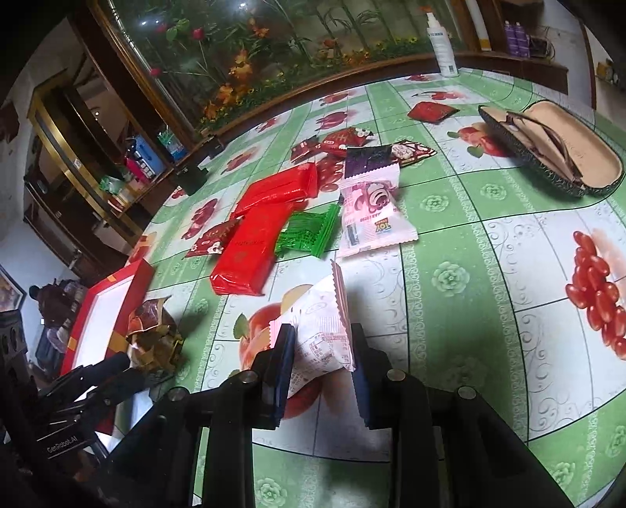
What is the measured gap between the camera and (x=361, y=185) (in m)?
0.168

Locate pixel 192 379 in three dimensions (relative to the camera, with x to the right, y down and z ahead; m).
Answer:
(-0.099, 0.086, 0.155)

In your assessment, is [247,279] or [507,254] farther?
[247,279]

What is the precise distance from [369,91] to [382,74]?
75.4 cm

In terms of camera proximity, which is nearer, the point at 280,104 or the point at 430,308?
the point at 430,308

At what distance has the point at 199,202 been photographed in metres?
0.387

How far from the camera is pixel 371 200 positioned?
155 millimetres

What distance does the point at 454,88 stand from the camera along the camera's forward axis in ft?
0.984

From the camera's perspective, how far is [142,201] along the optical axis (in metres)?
1.391

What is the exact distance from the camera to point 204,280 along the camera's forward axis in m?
0.224

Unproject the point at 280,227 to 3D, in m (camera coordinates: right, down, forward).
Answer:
(-0.033, -0.035, 0.197)

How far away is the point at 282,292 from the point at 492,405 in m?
0.149

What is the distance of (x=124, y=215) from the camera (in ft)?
5.172

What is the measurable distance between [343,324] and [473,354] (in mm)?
67

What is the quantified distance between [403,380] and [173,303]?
0.245 meters

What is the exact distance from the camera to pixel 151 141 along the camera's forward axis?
116.0 centimetres

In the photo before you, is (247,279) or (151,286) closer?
(247,279)

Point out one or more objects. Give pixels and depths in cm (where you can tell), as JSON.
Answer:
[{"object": "fruit-print tablecloth", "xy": [470, 242], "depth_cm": 13.0}, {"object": "green packet", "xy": [309, 232], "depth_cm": 17.4}, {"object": "open glasses case", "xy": [556, 156]}, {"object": "pink cartoon-print packet", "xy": [370, 211], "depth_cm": 15.2}, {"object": "white-and-pink snack packet", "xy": [321, 336], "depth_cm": 10.8}]
